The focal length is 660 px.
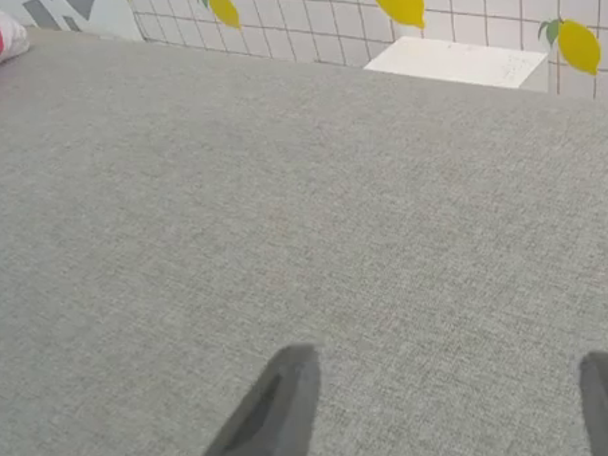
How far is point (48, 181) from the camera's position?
33.4cm

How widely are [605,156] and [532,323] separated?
0.104 meters

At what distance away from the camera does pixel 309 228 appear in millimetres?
258

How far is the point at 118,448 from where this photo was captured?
19.5cm

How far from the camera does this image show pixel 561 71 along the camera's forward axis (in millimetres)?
822

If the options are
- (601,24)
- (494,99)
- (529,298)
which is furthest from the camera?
(601,24)

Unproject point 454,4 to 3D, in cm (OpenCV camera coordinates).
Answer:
(19.7, -28.8, 86.9)

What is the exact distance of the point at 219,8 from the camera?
115.2cm

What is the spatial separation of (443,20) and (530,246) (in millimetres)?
734

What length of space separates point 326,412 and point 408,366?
0.090 ft

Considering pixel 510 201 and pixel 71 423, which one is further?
pixel 510 201

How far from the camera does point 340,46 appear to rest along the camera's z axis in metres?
1.038

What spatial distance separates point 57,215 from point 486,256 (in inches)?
7.32

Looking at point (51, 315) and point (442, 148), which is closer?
point (51, 315)

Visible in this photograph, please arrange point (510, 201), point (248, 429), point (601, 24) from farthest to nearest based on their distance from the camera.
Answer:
point (601, 24) → point (510, 201) → point (248, 429)

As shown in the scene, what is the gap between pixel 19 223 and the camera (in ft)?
1.010

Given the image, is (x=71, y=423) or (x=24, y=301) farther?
(x=24, y=301)

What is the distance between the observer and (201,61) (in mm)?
442

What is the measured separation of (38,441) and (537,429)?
145 mm

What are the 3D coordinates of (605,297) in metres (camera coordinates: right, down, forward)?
(0.095, 0.021, 0.195)

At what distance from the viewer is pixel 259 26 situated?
1122mm

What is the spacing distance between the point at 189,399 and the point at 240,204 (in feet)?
0.328

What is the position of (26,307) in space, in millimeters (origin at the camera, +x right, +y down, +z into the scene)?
(-98, 30, 258)
